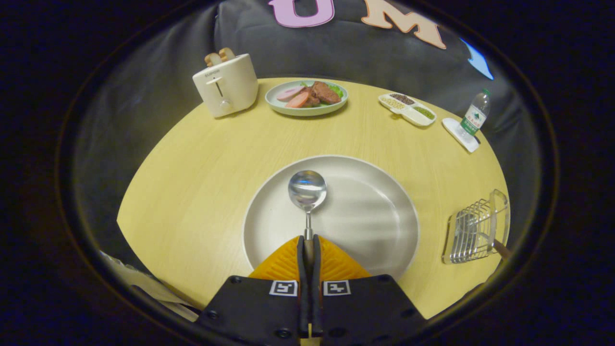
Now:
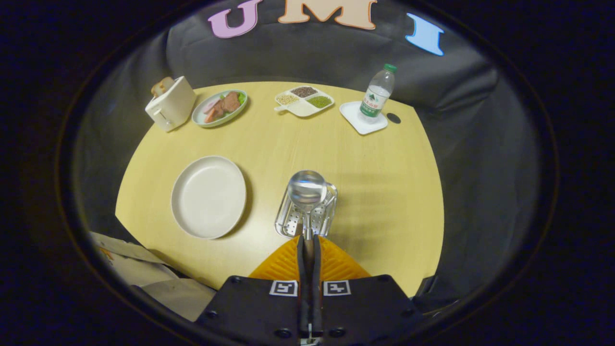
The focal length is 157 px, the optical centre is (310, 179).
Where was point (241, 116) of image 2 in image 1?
[343, 110]
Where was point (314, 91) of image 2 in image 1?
[411, 100]
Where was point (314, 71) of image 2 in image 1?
[396, 81]
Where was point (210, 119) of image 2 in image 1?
[300, 106]
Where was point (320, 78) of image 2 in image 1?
[401, 89]
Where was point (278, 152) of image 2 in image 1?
[418, 163]
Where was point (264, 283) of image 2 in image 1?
on the gripper
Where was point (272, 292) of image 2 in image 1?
on the gripper
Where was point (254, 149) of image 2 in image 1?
[387, 154]
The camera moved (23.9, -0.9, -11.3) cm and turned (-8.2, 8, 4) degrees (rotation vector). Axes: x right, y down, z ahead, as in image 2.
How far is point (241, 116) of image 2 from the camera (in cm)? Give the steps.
Same point in image 1: (343, 110)
Lens distortion: too large to triangulate
Depth ≈ 43.1 cm
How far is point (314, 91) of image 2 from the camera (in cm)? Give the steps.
Same point in image 1: (411, 100)
Lens distortion: too large to triangulate
Depth ≈ 47.5 cm
